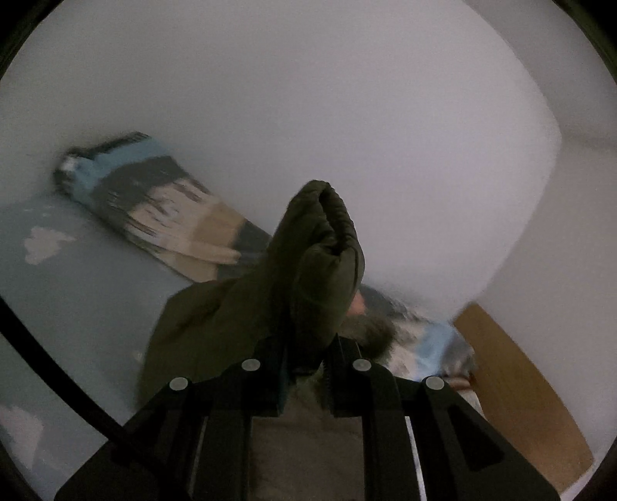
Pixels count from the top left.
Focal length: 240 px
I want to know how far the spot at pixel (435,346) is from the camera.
About 76.0 cm.
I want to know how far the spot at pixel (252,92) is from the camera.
About 81.8 cm.
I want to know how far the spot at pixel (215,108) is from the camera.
About 83.1 cm.
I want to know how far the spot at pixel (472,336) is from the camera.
About 107.4 cm.
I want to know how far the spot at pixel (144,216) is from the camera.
About 51.2 cm.
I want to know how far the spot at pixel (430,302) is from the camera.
About 122.8 cm.
